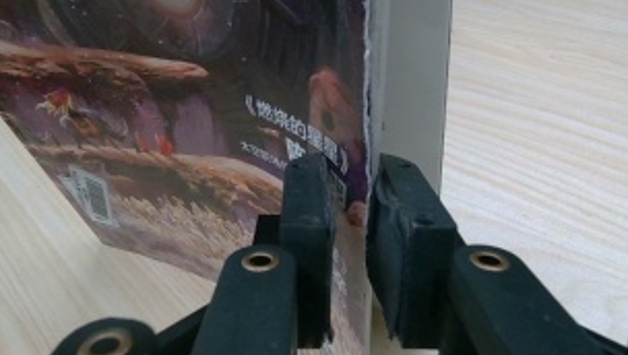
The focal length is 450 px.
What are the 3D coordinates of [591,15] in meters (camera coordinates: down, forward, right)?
(-0.129, 0.352, 0.220)

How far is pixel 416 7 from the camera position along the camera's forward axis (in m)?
0.088

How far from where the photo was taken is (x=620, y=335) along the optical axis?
183 mm

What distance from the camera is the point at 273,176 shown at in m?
0.138

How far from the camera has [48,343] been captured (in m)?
0.218

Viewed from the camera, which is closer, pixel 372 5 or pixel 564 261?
pixel 372 5

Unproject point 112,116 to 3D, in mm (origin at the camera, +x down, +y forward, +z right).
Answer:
(-23, 164, -75)

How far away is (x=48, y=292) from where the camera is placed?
0.786 ft

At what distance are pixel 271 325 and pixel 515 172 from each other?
226mm

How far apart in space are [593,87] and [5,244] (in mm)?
383

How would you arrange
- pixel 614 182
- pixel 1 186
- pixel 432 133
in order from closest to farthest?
pixel 432 133
pixel 614 182
pixel 1 186

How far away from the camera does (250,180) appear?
0.151m

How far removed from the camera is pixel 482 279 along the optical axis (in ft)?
0.219

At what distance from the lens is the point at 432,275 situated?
77mm

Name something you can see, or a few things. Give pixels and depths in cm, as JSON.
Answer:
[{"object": "cover", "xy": [182, 69], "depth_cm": 12.0}]

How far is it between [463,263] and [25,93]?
0.584 feet

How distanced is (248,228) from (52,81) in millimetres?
91
